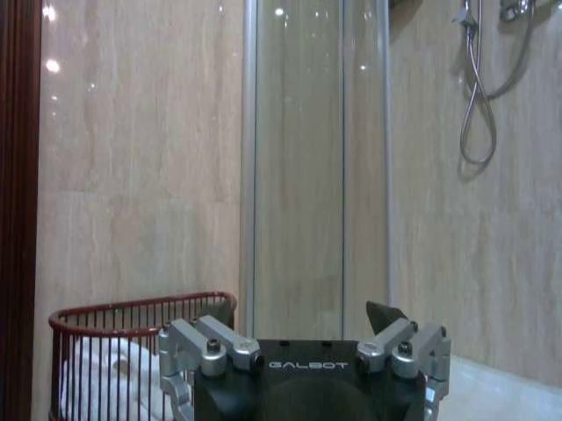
Say which is more distant from the camera: pixel 465,331 or pixel 158,39.
pixel 465,331

How far is pixel 277,292 from where the picture was taken? (Unit: millimetres) Digits only.
811

Distance of pixel 484,322 from the lens? (Unit: millimetres) Digits only.
1074

Depth estimate for pixel 98,358, please. (Unit: millimetres) Digits only.
530

